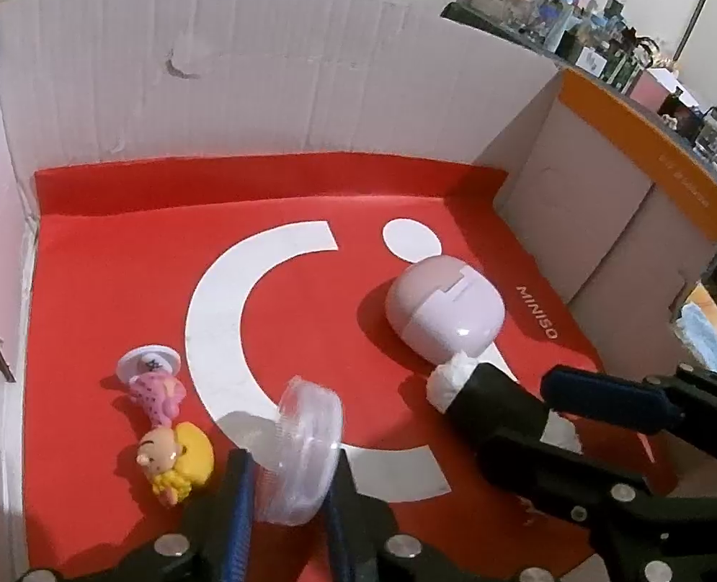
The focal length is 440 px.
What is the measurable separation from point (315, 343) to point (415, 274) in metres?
0.048

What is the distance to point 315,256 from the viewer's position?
198 mm

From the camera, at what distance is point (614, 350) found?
20.7 cm

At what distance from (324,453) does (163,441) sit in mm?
44

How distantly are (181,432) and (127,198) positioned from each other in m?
0.122

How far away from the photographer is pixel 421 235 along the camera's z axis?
0.755 feet

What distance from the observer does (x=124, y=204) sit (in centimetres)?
17.8

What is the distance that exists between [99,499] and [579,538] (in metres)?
0.168

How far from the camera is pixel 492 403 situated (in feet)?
0.480

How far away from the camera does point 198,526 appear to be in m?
0.079

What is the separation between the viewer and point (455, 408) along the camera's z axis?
0.149m

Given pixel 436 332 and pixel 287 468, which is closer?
pixel 287 468

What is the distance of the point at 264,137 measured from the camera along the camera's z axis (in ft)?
0.628

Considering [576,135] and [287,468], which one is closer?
[287,468]

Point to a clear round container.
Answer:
(304, 453)

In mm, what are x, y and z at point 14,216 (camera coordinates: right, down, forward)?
(-133, -35, 134)

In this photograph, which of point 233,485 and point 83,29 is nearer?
point 233,485

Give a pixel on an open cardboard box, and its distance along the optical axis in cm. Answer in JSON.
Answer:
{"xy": [286, 68], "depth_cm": 17.2}

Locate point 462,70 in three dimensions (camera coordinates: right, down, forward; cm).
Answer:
(5.6, -11.2, 20.1)
